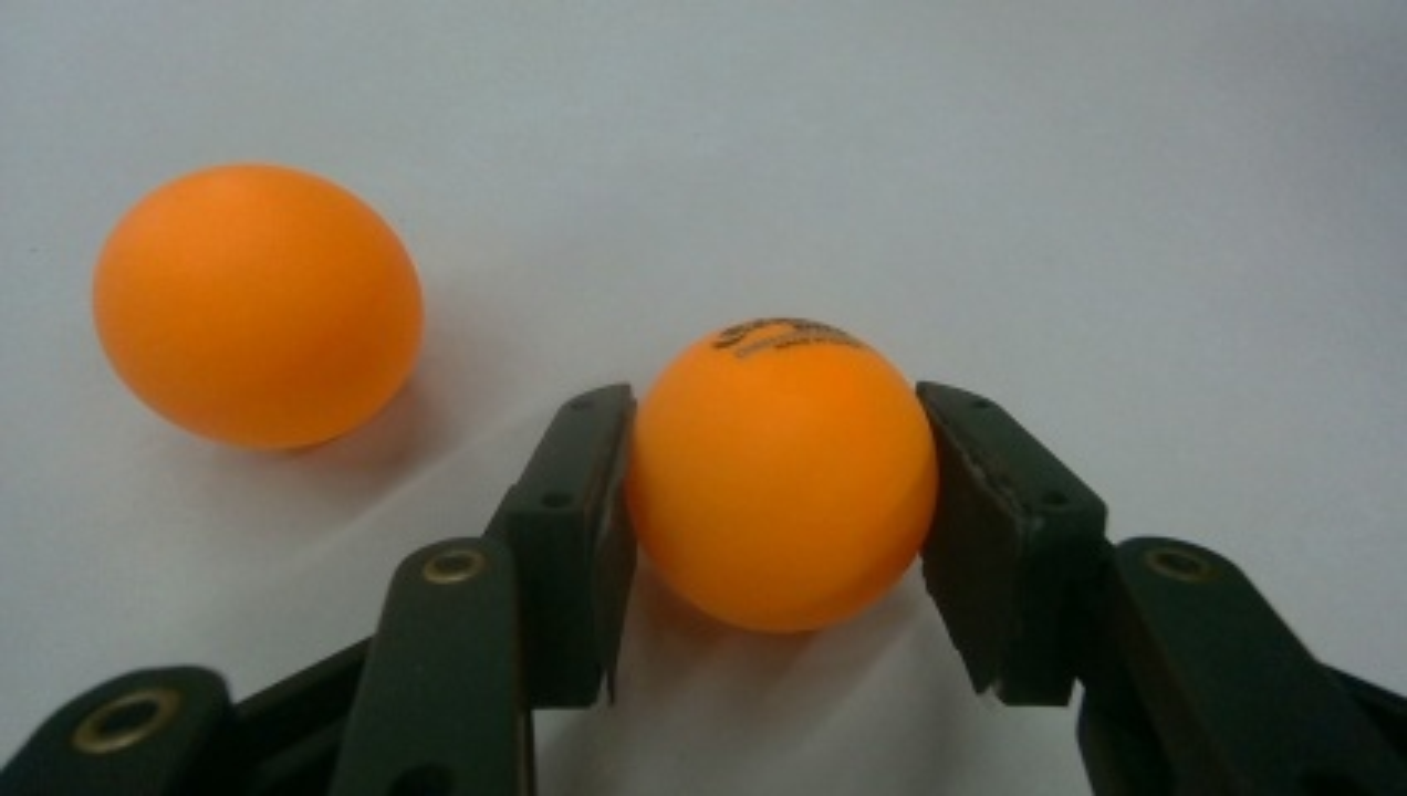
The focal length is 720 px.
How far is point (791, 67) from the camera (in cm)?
18.7
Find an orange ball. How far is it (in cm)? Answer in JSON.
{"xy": [784, 456], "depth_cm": 6.7}
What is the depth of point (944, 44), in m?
0.20
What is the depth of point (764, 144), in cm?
16.9
